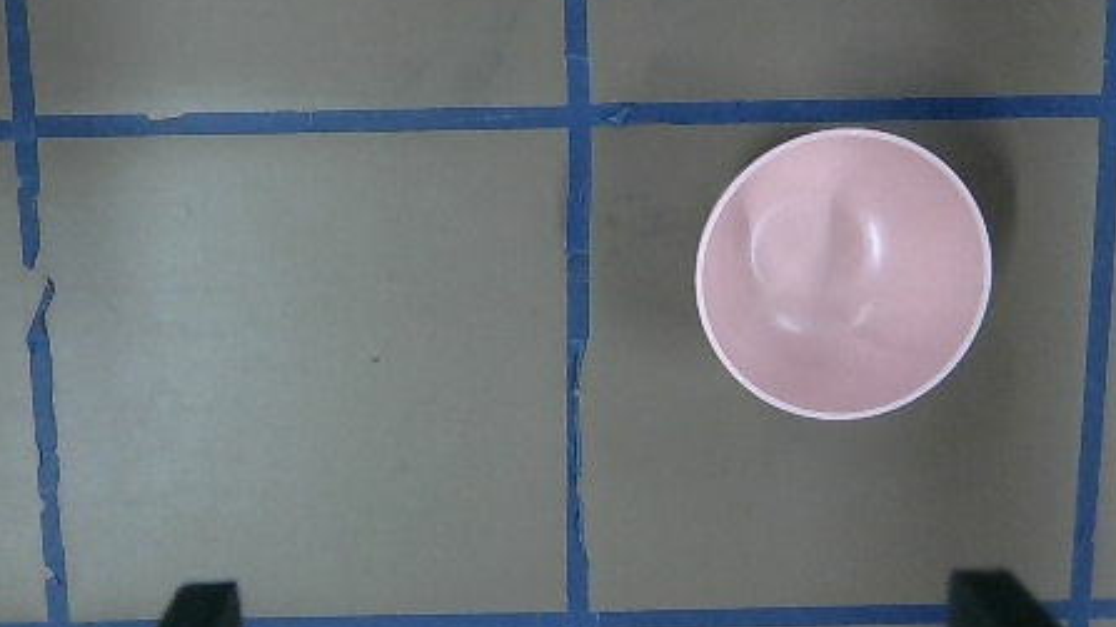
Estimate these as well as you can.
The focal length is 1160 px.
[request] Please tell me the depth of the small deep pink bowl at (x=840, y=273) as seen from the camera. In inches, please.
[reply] Close to 20.5 inches.
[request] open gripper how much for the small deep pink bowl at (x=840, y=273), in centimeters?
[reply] About 11.9 centimeters, judging by the image.
